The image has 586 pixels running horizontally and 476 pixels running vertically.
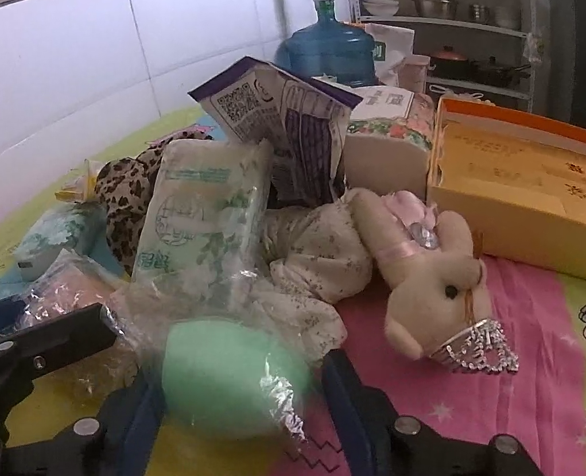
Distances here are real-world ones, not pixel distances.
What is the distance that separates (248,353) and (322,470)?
0.165 feet

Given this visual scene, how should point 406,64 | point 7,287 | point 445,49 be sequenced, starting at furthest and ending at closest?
point 445,49, point 406,64, point 7,287

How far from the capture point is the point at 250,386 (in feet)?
0.316

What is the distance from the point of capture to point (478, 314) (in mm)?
112

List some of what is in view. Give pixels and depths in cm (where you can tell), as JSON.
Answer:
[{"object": "orange box", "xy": [568, 204]}, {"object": "wall tiles", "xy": [23, 54], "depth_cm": 30.6}]

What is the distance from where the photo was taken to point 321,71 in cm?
94.8

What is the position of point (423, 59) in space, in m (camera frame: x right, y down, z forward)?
(0.580, -0.768, 1.305)

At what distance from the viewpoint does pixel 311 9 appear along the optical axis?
3.734ft

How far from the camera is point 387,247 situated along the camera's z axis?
144mm

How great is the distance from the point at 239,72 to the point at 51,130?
1.281ft

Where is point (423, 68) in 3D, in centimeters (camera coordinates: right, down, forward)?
(55.7, -70.2, 127.2)

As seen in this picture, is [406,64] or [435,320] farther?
[406,64]

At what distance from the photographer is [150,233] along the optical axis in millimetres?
152

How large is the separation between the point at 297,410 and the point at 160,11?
0.671 meters

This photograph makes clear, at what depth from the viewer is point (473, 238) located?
0.178m

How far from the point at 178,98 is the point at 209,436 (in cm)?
63.6

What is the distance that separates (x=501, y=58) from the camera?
1691 mm

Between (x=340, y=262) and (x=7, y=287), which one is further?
(x=7, y=287)
